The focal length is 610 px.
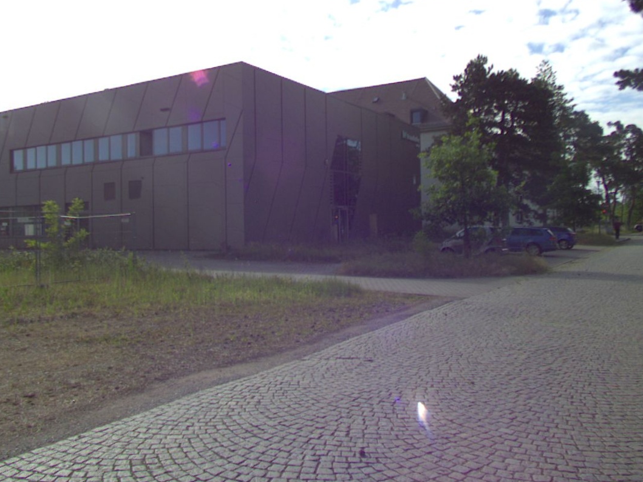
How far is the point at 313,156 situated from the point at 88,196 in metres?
14.8

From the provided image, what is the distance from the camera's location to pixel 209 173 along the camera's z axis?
32.9 m

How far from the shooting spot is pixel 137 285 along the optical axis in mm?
15949

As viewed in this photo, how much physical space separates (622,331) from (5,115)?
145ft

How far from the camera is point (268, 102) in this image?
33919mm

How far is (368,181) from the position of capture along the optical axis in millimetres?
45968

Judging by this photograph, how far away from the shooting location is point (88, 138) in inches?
1484

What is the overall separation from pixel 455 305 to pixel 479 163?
1218 cm

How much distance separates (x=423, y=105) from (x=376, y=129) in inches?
1040

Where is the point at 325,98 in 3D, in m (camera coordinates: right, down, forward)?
(0.22, -9.21, 39.88)

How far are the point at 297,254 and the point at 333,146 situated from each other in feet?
52.6

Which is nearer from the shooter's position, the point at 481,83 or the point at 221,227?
the point at 221,227

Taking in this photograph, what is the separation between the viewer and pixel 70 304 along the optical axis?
1240 centimetres

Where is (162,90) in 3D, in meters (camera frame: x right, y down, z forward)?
(-9.32, -8.54, 34.35)

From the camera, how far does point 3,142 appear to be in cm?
4209

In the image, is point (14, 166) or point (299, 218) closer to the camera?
point (299, 218)

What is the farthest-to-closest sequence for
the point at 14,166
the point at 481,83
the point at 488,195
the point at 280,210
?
the point at 481,83 > the point at 14,166 > the point at 280,210 > the point at 488,195

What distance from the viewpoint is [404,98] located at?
7430cm

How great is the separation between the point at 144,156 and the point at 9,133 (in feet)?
43.4

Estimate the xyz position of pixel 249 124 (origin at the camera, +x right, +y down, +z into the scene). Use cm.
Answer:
(-390, -611, 3228)

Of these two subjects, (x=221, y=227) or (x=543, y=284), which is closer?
(x=543, y=284)

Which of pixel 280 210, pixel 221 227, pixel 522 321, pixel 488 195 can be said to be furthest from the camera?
pixel 280 210

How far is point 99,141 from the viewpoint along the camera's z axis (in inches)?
1482
